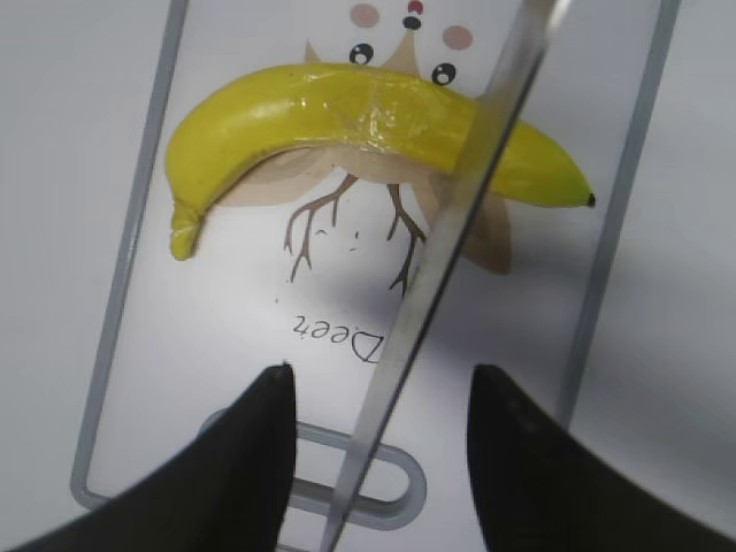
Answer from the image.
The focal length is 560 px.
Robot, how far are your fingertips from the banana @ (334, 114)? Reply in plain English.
Distance from the fingertips to the banana @ (334, 114): 13.5 cm.

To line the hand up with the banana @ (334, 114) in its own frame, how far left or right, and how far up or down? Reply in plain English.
The gripper should go 1.7 cm left and 4.8 cm up.

